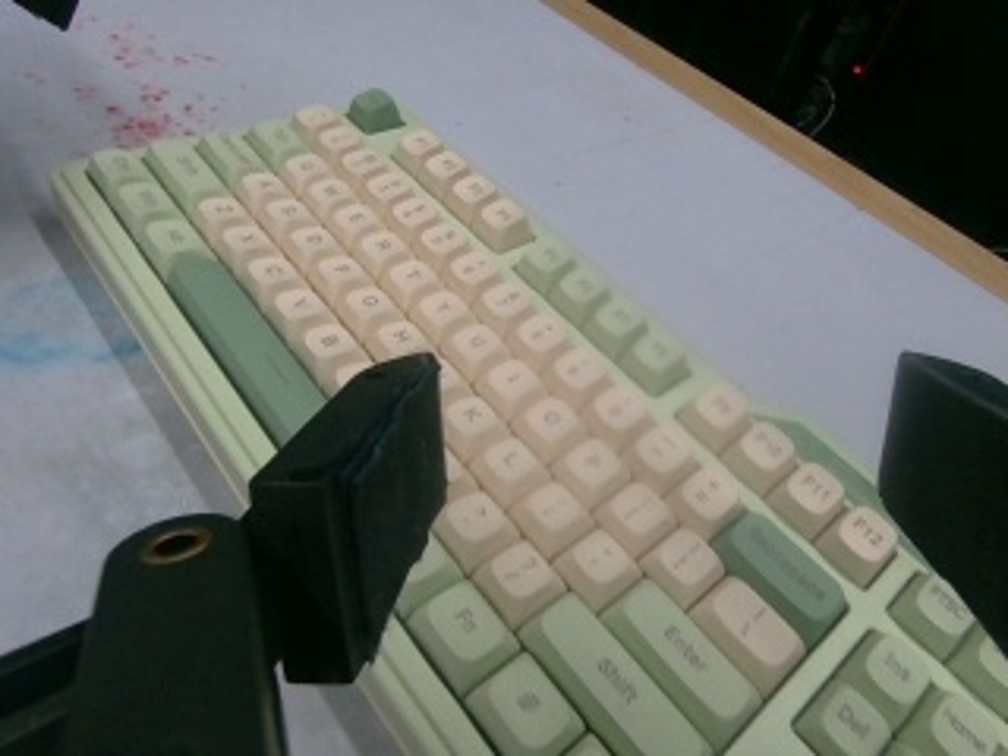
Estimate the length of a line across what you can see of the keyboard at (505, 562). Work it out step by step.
True size ≈ 14.0 cm
Edge pixels: (385, 715), (682, 340)
Size in the image = √((682 - 385)² + (715 - 340)²) = 478 px
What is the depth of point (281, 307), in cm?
21.3
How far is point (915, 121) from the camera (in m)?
1.637
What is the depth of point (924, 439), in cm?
9.1
